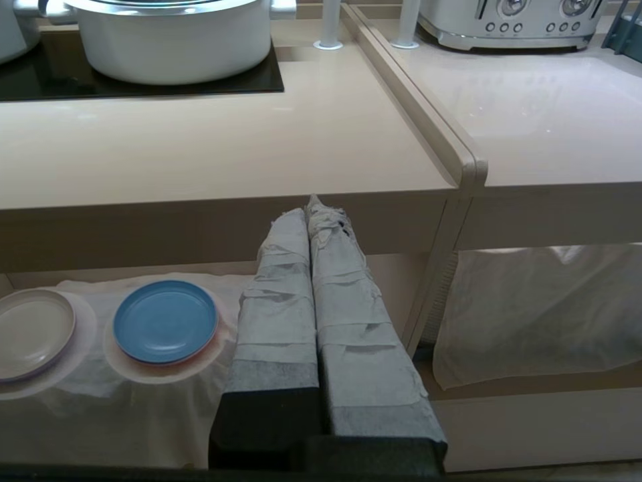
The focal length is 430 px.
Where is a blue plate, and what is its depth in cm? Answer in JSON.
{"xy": [164, 323], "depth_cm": 84.6}
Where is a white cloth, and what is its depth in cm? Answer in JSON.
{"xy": [566, 308], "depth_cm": 80.7}
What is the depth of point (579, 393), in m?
0.837
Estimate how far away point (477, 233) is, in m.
0.524
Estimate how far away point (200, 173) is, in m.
0.494
